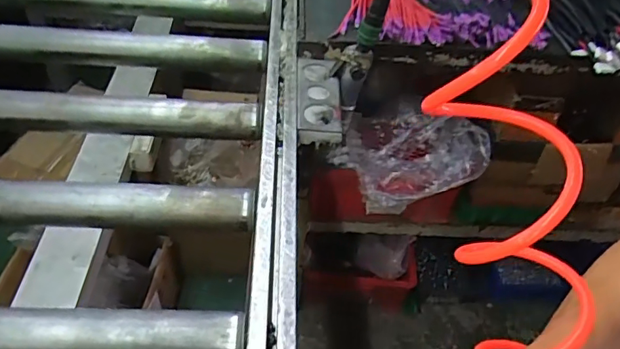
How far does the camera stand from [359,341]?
1.184 metres

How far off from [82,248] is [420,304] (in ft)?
2.774

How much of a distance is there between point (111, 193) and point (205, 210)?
0.099 m

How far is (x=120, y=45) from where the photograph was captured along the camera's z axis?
72.1cm

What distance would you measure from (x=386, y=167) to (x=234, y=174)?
0.417 meters

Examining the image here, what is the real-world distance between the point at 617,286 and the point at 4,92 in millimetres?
660

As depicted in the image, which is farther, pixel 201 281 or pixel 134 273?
pixel 201 281

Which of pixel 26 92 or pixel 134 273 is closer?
pixel 26 92

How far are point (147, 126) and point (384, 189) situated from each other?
0.428 metres

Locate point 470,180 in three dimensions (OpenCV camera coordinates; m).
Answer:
(0.283, 0.010, 0.879)

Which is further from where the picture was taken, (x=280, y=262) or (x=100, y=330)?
(x=280, y=262)

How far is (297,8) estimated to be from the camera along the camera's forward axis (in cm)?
76.7

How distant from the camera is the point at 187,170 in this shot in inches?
46.98

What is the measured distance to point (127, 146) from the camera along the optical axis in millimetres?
893

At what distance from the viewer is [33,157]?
1.060 meters

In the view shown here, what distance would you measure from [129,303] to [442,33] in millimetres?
785

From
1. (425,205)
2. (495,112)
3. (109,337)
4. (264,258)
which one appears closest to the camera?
(495,112)

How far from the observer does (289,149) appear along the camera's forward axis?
1.840 feet

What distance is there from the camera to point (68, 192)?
0.512 m

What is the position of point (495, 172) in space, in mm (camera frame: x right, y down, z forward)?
(331, -4, 888)

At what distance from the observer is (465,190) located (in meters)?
0.905

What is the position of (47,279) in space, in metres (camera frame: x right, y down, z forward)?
(-0.372, 0.149, 0.701)

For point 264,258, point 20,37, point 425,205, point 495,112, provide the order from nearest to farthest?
1. point 495,112
2. point 264,258
3. point 20,37
4. point 425,205
